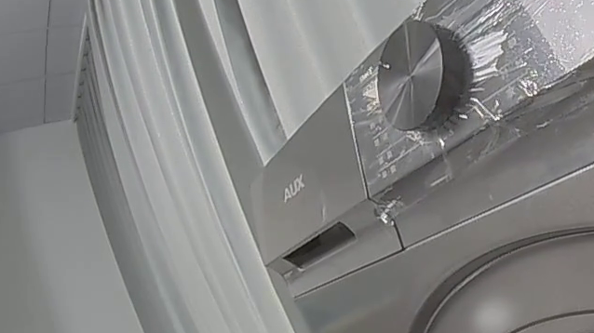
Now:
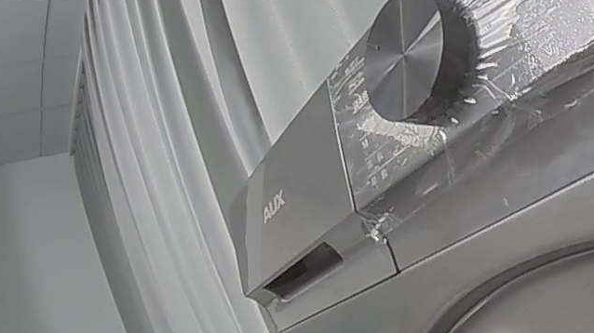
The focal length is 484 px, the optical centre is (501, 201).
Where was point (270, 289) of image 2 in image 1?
[287, 260]
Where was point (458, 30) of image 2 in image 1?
[455, 57]
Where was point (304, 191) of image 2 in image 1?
[321, 176]
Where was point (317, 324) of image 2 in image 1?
[328, 291]
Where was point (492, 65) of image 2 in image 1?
[481, 90]
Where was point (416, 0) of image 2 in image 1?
[420, 30]
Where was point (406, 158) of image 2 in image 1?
[411, 157]
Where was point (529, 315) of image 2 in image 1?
[514, 286]
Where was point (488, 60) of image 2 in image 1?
[478, 86]
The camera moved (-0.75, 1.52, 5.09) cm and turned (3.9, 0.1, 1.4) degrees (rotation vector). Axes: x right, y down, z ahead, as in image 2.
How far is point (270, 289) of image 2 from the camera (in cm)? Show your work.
In image 1: (287, 260)
Lens distortion: too large to triangulate
Depth by eye: about 35.7 cm
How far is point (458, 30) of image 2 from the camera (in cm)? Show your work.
In image 1: (455, 57)
Lens distortion: too large to triangulate
Depth by eye: about 19.1 cm
